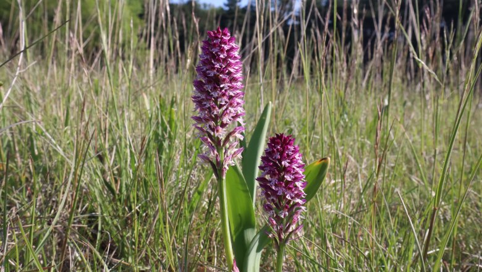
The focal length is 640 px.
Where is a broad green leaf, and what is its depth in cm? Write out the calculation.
Pixel: (240, 213)
Edge pixels: (235, 165), (242, 267)
Size in the image = sqrt((242 - 235)^2 + (267 - 165)^2) = 102 px
True size: about 7.0 cm
Distance from the camera = focal length * true size / size in the image = 640 * 7.0 / 102 = 43.9 cm
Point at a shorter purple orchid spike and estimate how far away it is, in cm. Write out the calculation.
Pixel: (282, 187)
Edge pixels: (281, 133), (283, 243)
Size in the image = sqrt((283 - 281)^2 + (243 - 133)^2) = 110 px
True size: about 7.0 cm
Distance from the camera = focal length * true size / size in the image = 640 * 7.0 / 110 = 40.7 cm
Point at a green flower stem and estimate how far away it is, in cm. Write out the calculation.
Pixel: (225, 219)
Edge pixels: (221, 160), (230, 270)
Size in the image = sqrt((230 - 221)^2 + (270 - 160)^2) = 110 px
True size: about 7.2 cm
Distance from the camera = focal length * true size / size in the image = 640 * 7.2 / 110 = 41.9 cm
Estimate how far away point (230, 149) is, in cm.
42.8
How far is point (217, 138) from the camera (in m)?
0.423
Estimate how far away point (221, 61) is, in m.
0.411
